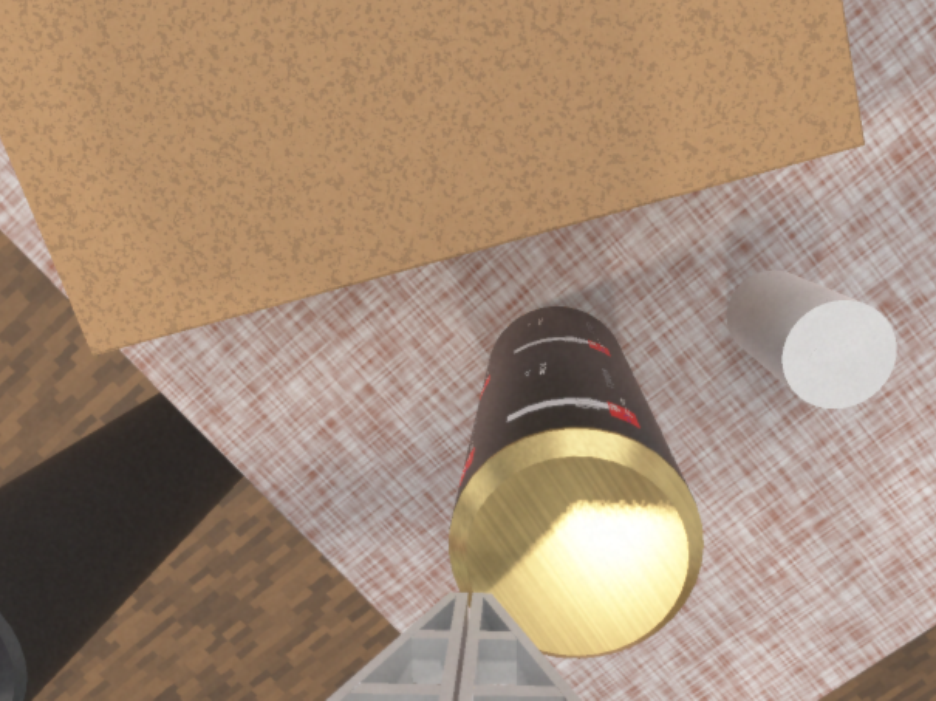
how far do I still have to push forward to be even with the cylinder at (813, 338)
3.2 inches.
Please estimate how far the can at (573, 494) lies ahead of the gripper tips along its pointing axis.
0.3 inches.
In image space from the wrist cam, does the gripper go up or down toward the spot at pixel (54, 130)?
Up.
